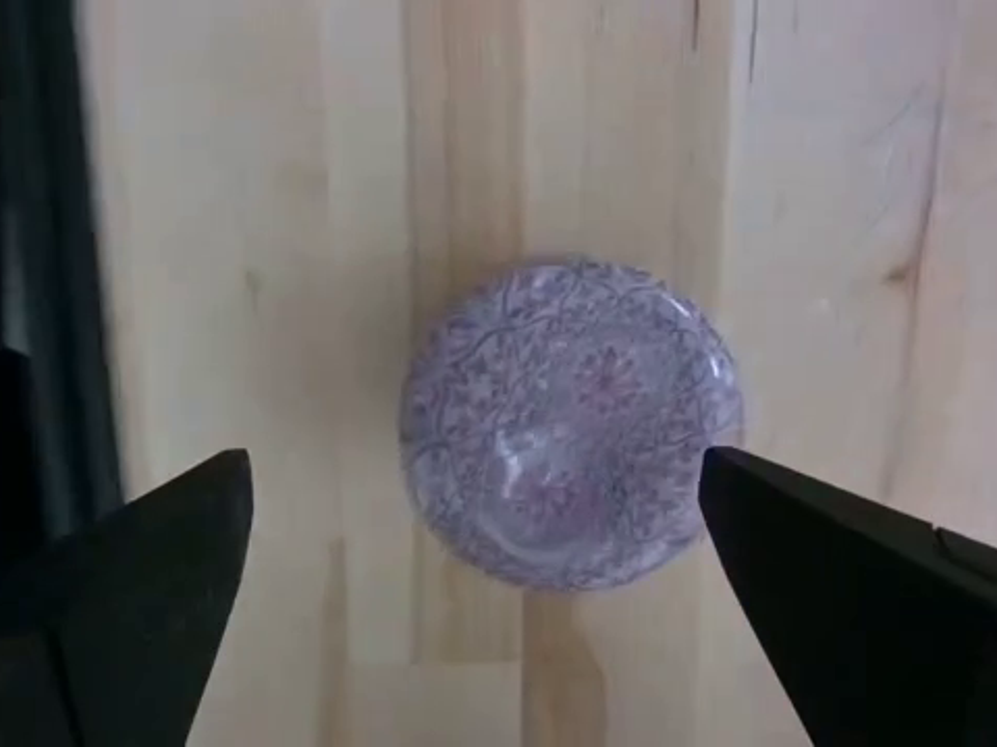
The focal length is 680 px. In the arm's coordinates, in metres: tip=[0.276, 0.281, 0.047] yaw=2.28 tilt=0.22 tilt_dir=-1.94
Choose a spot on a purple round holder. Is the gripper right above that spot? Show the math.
Purple round holder: pixel (570, 422)
Where the gripper would land: (498, 457)
Gap right in the image ≈ 0.013 m
Gap up in the image ≈ 0.006 m
Image right, in the arm's axes = (cos(yaw), sin(yaw)) = (cos(2.28), sin(2.28)) = (-0.651, 0.759)
Image up, in the arm's axes = (-sin(yaw), cos(yaw)) = (-0.759, -0.651)
Move = gap right × image right + gap up × image up = 0.013 × (-0.651, 0.759) + 0.006 × (-0.759, -0.651) = (-0.013, 0.006) m
New position = tip + move = (0.276, 0.281) + (-0.013, 0.006) = (0.263, 0.287) m
Distance to move = √((-0.013)² + 0.006²) = 0.014 m
Lined up (within 0.02 m)? 0.014 < 0.02, so yes
